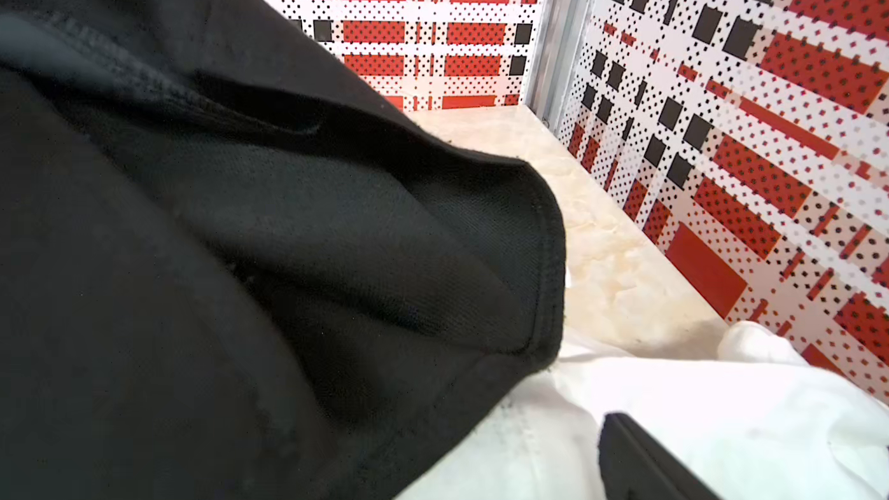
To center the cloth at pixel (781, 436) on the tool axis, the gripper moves 13.1 centimeters to the right and 4.7 centimeters down.
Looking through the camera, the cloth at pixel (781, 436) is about 14.7 centimeters away.
